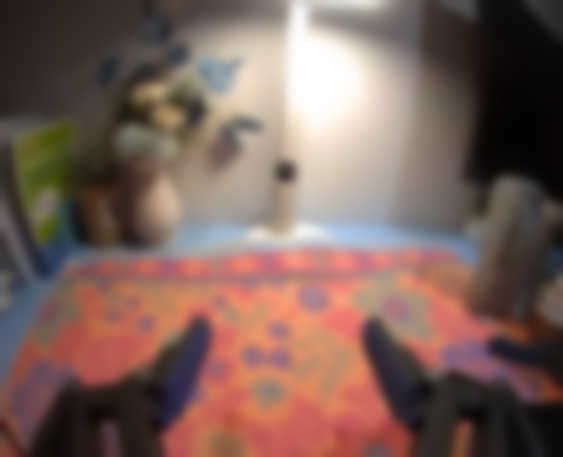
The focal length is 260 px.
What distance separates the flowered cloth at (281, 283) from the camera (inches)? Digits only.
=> 13.9
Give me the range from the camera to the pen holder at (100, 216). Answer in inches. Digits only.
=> 15.6
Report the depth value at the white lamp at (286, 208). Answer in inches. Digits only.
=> 17.2
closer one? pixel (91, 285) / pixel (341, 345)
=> pixel (341, 345)
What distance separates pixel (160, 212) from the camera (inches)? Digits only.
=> 15.8
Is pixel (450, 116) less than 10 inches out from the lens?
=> No
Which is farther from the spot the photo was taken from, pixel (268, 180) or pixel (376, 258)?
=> pixel (268, 180)
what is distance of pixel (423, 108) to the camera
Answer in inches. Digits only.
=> 17.6
